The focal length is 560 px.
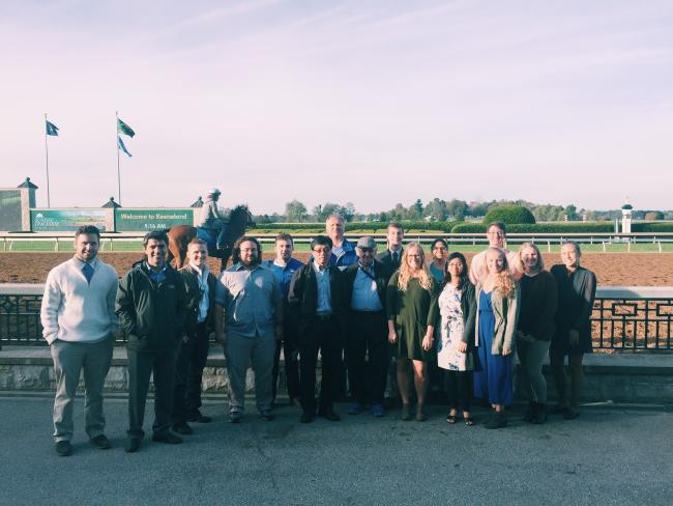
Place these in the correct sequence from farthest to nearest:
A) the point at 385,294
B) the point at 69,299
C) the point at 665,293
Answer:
the point at 665,293 > the point at 385,294 > the point at 69,299

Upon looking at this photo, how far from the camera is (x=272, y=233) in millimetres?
35094

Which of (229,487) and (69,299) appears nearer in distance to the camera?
(229,487)

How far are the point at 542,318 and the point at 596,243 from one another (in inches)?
937

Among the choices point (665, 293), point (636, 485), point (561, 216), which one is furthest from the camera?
point (561, 216)

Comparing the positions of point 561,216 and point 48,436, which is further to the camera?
point 561,216

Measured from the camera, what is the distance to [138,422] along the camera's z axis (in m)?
4.32

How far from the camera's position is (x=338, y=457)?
13.4 ft

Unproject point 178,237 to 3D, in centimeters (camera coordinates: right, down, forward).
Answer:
(-157, -15, 556)

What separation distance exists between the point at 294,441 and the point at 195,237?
2.15 meters

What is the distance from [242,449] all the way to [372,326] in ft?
5.12

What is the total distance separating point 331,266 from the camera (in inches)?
201

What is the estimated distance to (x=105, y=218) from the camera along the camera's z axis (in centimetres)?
3156

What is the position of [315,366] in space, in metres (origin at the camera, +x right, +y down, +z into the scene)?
(-0.19, 1.03, 5.10)

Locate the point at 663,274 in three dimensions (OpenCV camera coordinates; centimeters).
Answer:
(823, 53, 1410)

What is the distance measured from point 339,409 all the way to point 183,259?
210 cm

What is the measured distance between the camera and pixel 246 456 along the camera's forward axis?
412 cm

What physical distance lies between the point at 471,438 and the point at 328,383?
1.33 meters

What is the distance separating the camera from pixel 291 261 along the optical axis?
5.56 meters

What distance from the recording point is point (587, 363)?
543 centimetres

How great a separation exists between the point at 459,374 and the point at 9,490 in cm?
342

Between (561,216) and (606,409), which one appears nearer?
(606,409)

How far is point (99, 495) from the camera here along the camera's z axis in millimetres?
3506
